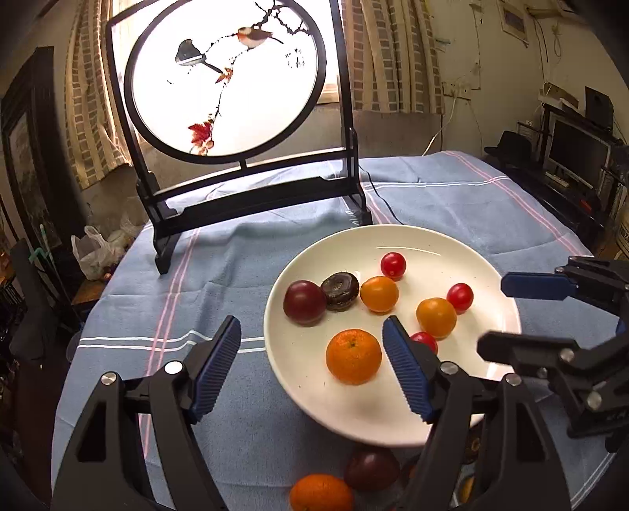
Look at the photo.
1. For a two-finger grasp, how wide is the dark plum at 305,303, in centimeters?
About 4.2 cm, judging by the image.
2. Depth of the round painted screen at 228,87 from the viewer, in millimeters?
The camera is 264 mm from the round painted screen at 228,87.
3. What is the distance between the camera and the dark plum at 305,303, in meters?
0.220 m, roughly.
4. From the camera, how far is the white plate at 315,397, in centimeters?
It's about 16.6 cm away.
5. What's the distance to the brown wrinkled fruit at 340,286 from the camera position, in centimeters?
Around 24.3 cm.
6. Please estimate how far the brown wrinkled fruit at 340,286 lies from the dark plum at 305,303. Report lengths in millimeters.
Best guess: 44 mm.
